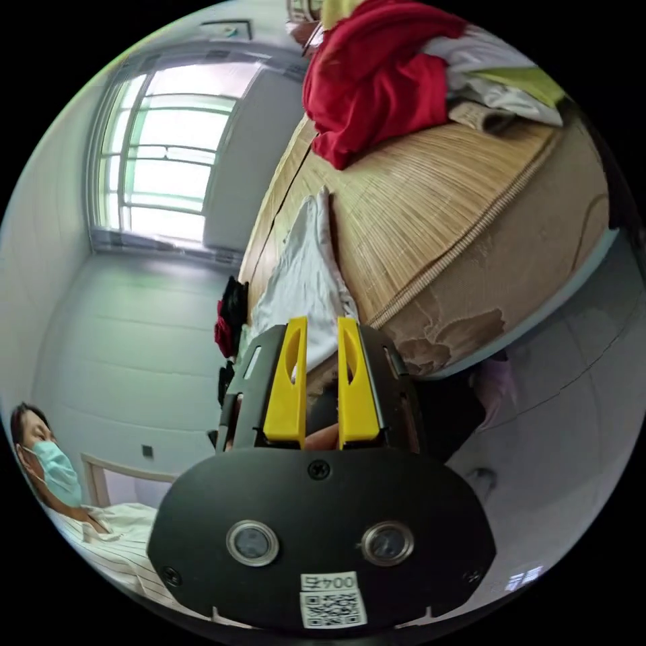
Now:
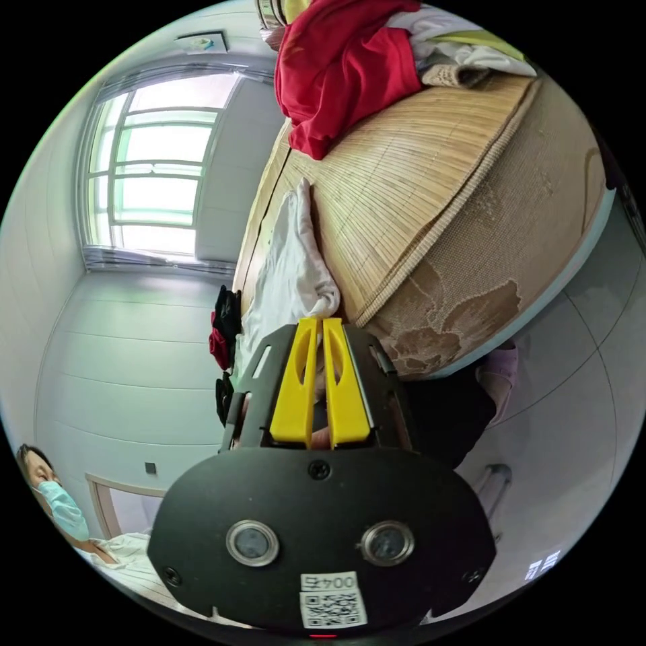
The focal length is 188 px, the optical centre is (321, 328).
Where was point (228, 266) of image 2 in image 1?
[235, 255]
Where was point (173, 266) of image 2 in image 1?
[180, 252]
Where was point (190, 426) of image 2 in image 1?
[189, 411]
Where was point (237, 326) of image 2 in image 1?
[244, 317]
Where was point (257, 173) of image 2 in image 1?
[270, 165]
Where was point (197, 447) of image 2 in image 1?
[195, 431]
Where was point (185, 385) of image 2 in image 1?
[186, 370]
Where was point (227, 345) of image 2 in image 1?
[231, 334]
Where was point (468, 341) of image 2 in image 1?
[458, 352]
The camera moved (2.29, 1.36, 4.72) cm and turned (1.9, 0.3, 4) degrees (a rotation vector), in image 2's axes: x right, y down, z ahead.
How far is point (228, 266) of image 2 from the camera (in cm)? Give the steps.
In image 1: (235, 255)
Lens distortion: too large to triangulate
Estimated depth ≈ 317.4 cm
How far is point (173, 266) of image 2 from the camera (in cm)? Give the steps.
In image 1: (180, 252)
Lens distortion: too large to triangulate
Estimated depth ≈ 277.5 cm
